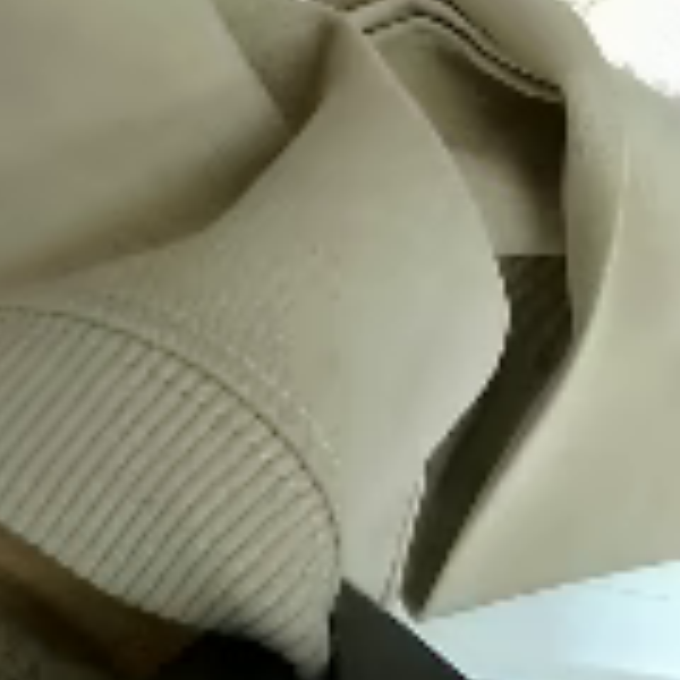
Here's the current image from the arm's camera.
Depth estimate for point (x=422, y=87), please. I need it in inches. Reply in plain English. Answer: Looking through the camera, point (x=422, y=87) is about 12.6 in away.
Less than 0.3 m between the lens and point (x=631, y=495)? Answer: no
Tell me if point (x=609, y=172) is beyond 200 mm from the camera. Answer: yes
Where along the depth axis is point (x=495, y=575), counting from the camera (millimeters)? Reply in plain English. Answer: From the viewpoint of this photo, point (x=495, y=575) is 385 mm away.
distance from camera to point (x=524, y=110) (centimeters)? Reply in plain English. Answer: Relative to the camera, point (x=524, y=110) sits at a depth of 31.7 cm.
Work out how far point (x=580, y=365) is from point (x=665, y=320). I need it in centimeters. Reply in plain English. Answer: Measured in 3D, the distance from point (x=580, y=365) to point (x=665, y=320) is 2.9 cm.
